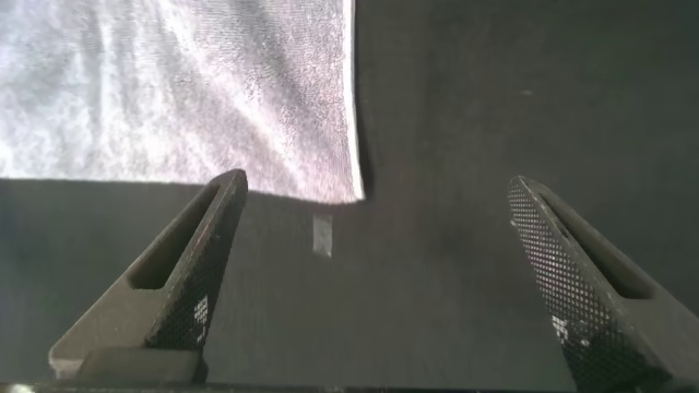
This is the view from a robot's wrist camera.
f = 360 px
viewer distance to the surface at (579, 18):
20.2 centimetres
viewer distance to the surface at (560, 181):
22.2 centimetres
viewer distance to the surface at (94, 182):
28.3 centimetres
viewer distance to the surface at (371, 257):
25.4 centimetres
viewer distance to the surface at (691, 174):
20.9 centimetres
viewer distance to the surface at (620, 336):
7.1 centimetres
